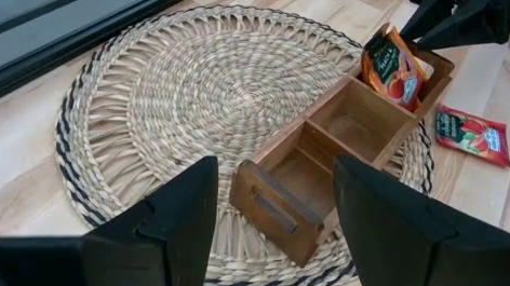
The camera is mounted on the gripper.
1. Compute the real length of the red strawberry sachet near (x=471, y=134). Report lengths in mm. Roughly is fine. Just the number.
75
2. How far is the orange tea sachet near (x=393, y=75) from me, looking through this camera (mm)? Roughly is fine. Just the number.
339
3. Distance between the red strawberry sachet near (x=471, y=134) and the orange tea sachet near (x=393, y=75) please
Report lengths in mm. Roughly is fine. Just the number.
122
